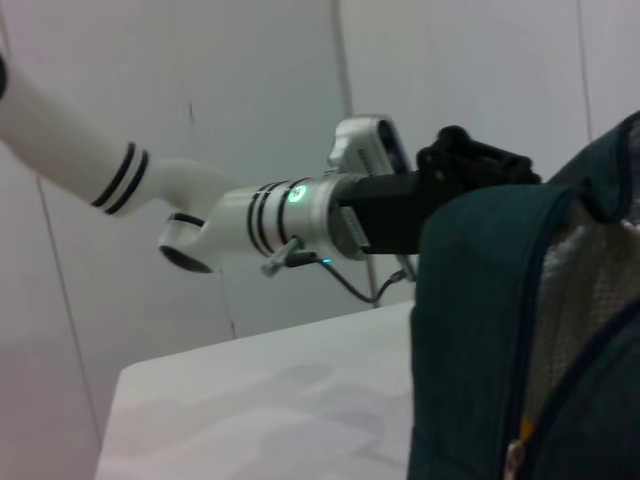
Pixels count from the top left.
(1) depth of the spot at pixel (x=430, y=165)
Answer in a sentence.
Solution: That's 315 mm.
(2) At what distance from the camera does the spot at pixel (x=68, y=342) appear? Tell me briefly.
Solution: 1364 mm or so.
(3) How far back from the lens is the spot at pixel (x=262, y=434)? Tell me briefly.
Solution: Estimated at 474 mm.
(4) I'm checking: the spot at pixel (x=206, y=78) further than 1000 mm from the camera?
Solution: Yes.
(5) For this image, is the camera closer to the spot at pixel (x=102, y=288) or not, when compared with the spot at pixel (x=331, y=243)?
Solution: No.
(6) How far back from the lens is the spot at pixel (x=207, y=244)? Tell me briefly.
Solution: Approximately 465 mm.
